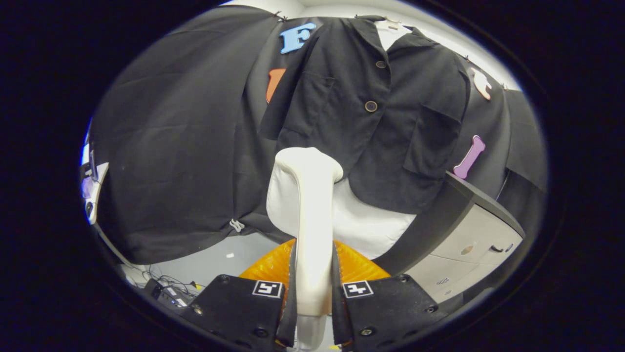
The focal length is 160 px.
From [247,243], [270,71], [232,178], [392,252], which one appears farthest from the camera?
[247,243]

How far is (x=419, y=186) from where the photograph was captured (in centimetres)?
25.7

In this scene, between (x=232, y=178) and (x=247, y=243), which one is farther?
(x=247, y=243)

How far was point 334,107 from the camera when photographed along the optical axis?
27.1 centimetres

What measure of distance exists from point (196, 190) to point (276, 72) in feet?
3.21

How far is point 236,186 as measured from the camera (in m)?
1.09

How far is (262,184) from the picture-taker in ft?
3.53

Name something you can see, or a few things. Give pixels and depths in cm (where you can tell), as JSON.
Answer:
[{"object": "black jacket", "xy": [370, 121], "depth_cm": 25.3}, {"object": "garment steamer", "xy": [304, 205]}]

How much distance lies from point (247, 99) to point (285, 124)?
72.3 cm

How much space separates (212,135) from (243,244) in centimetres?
102.5

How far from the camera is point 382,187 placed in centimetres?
27.7

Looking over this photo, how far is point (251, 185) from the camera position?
3.540ft

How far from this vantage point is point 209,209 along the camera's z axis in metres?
0.94

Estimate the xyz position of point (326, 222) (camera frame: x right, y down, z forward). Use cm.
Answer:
(0.8, 4.2, 12.7)

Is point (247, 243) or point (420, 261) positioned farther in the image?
point (247, 243)

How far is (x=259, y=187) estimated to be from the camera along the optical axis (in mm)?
1081

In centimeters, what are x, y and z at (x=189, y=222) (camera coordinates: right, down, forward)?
(-93.5, 37.0, 81.9)

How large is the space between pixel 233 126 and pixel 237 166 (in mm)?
337
